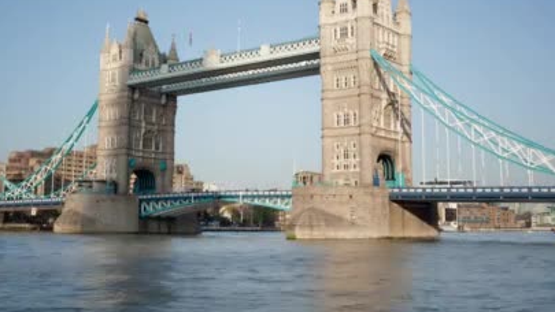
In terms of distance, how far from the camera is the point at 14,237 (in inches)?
3095

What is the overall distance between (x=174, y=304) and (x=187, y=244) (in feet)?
132

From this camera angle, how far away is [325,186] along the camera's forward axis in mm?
59574

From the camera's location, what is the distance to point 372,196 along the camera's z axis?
58.7 m

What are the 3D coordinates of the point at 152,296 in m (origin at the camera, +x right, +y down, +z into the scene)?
(-3.77, 4.24, 22.65)

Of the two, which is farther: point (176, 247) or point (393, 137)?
point (393, 137)

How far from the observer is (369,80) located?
63275 millimetres

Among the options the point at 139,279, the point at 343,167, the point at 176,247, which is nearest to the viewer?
the point at 139,279

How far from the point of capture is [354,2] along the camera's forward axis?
65.3 m

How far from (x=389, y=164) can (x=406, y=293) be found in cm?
4559

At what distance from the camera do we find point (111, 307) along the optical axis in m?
20.1

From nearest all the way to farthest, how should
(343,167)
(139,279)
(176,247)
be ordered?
(139,279), (176,247), (343,167)

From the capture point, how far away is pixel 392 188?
63.3m

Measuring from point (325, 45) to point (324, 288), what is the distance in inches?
1722

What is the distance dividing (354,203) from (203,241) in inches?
702

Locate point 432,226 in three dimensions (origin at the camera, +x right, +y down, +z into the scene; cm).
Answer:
(1416, 644, 6814)

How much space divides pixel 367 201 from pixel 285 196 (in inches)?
413

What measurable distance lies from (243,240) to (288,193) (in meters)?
15.5

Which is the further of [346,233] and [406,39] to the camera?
[406,39]

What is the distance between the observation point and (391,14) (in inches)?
2664

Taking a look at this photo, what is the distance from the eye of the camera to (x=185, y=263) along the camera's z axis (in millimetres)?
37075

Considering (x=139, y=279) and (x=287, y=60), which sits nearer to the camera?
(x=139, y=279)

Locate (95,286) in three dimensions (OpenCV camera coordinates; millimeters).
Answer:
(-6145, 4408, 25278)
